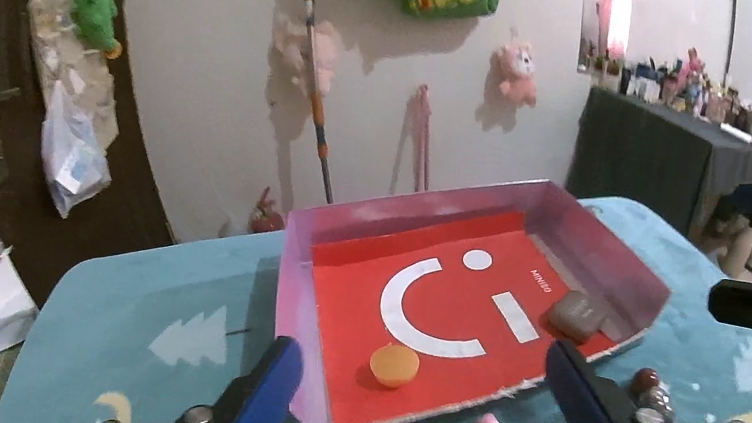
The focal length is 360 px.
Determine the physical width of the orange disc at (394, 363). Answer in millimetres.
37 mm

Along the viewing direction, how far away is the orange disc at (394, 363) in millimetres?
263 mm

